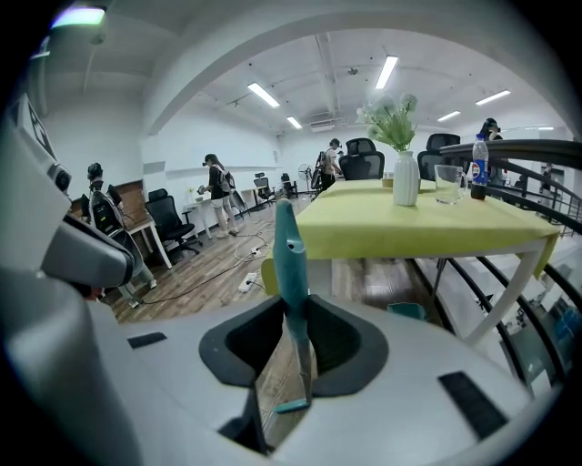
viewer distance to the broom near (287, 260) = 0.09 m
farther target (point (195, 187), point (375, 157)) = point (195, 187)
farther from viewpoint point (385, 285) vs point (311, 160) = point (311, 160)
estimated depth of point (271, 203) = 5.15 m
